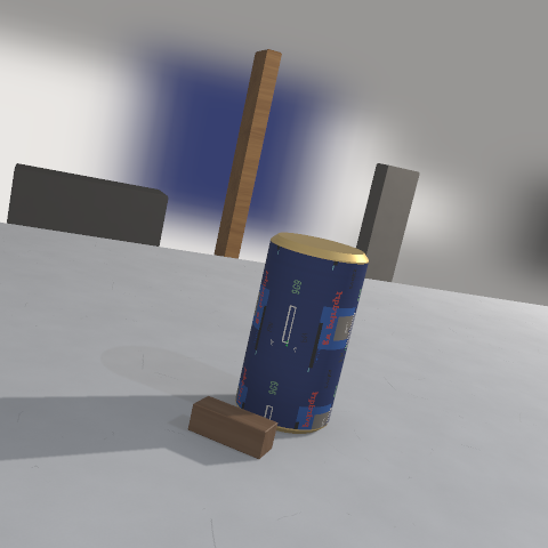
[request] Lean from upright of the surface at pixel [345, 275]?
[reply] 0°
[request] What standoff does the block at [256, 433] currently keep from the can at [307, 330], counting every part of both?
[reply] 2.2 cm
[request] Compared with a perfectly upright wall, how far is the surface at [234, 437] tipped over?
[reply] 0°
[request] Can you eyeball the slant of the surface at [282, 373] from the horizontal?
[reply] 90°
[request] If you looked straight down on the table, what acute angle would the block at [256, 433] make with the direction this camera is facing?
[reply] 69°
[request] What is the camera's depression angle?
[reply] 10°
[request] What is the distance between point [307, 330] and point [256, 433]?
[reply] 7.1 cm
